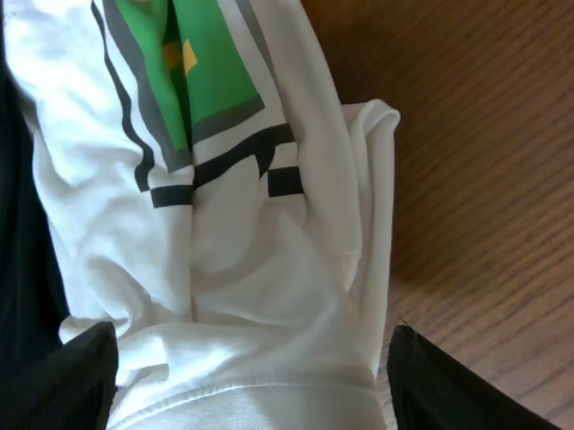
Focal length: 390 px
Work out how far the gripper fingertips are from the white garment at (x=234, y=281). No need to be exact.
3cm
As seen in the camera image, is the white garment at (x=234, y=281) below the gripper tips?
no
